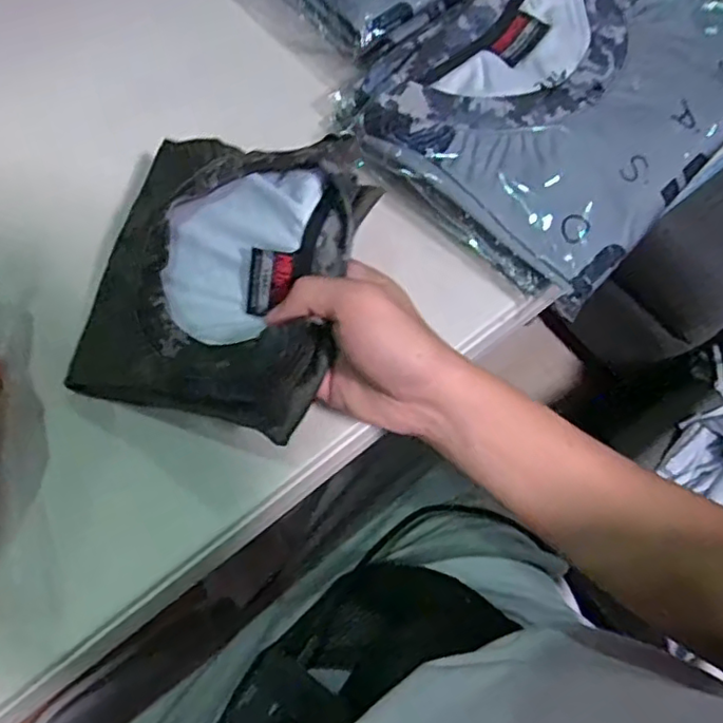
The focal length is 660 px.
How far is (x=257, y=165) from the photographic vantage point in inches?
14.60

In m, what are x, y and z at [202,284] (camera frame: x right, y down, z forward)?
(-0.093, -0.044, 0.378)

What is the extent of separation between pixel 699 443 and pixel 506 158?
0.633m

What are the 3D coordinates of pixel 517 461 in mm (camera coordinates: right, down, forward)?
(84, 54, 360)

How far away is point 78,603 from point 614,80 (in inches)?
18.55

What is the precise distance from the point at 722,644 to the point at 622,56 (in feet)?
1.213

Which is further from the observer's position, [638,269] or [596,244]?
[638,269]

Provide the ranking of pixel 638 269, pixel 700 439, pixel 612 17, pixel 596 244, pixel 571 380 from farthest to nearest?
pixel 571 380 → pixel 638 269 → pixel 700 439 → pixel 612 17 → pixel 596 244

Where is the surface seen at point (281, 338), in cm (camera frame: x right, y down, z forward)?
(-4.0, -1.1, 32.7)

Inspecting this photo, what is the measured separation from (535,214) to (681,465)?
24.39 inches

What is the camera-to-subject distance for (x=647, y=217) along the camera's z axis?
43.5 cm

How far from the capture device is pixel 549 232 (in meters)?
0.429

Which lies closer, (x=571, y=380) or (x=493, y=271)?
(x=493, y=271)

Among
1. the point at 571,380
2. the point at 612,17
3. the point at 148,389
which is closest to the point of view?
the point at 148,389

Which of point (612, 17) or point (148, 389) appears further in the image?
point (612, 17)

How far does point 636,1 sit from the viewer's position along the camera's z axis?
481 millimetres

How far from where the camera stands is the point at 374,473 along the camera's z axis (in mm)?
617

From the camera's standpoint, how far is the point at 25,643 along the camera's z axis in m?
0.357

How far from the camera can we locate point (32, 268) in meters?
0.440

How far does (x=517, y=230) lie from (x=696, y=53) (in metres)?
0.183

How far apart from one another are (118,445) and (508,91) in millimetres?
344

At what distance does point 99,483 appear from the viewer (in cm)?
39.1

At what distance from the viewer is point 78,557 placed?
0.378m
